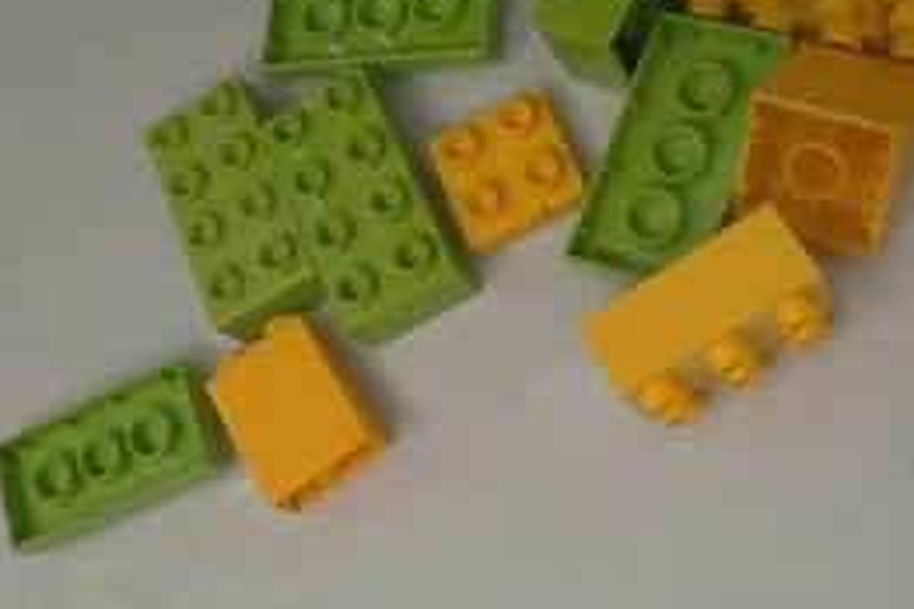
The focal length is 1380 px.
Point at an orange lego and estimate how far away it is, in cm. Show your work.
Position in the image: (509, 173)
Endpoints: (449, 202), (564, 141)
Apparent size = sqrt((564 - 449)^2 + (202 - 141)^2) = 130 px
Physical size: about 3.1 cm
Distance = focal length * physical size / apparent size = 1380 * 3.1 / 130 = 32.9 cm
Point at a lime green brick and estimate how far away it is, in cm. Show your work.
Position in the image: (660, 197)
Endpoints: (630, 275), (724, 26)
Apparent size = sqrt((724 - 630)^2 + (275 - 26)^2) = 266 px
Physical size: about 6.2 cm
Distance = focal length * physical size / apparent size = 1380 * 6.2 / 266 = 32.2 cm
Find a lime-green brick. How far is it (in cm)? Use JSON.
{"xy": [138, 442], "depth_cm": 36.4}
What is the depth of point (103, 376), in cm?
38.7
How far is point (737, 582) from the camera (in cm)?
29.7
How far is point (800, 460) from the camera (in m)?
0.30
